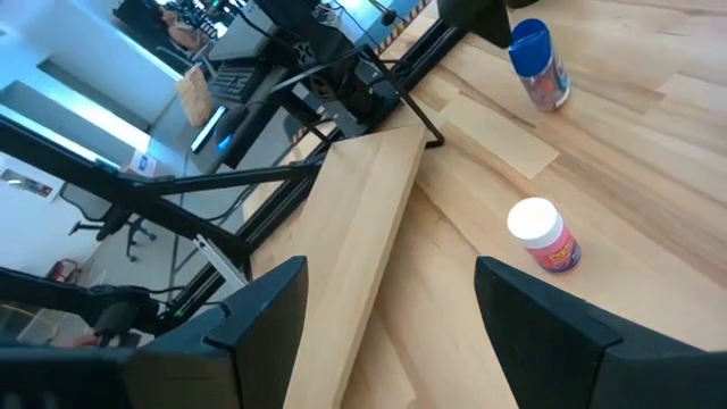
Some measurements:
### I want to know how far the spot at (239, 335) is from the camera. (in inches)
2.4 inches.

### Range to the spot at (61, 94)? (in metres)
4.546 metres.

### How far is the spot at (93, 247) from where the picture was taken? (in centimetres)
435.9 centimetres.

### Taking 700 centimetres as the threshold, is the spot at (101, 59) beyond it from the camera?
Nope.

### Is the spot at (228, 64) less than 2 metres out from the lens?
Yep.

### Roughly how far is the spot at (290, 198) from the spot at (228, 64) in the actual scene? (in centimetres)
77.2 centimetres.

